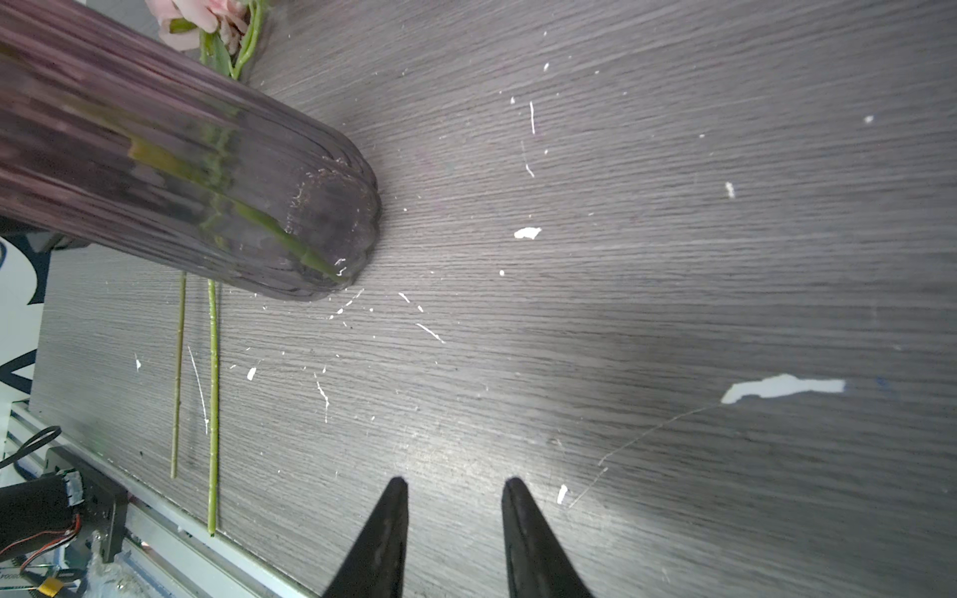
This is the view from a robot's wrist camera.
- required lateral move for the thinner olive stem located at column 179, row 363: Left.
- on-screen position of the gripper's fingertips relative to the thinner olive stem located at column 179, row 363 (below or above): Below.
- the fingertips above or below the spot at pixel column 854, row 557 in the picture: Above.
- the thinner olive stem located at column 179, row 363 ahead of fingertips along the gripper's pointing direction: 0.193 m.
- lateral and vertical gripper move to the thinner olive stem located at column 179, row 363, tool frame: Left by 0.253 m / down by 0.098 m.
